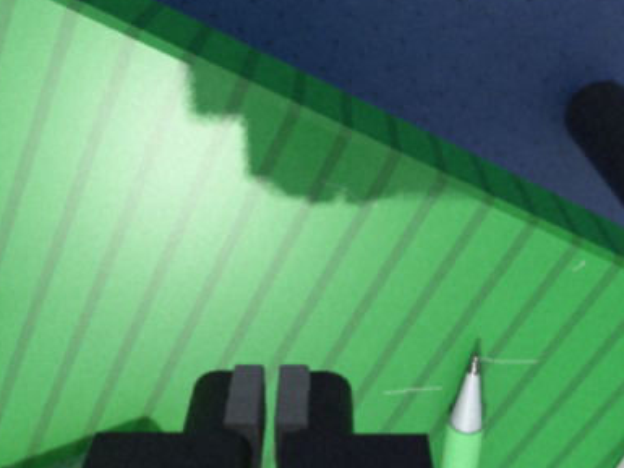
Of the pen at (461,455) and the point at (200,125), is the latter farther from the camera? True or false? false
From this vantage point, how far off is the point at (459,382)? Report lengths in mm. I'd estimate 207 mm.
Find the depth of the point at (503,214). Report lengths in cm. 18.1 cm from the camera.
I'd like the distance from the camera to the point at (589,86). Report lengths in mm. About 947 mm from the camera.
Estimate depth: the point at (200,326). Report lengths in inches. It's roughly 7.9 in from the lens.
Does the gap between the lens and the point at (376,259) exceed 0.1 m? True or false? true
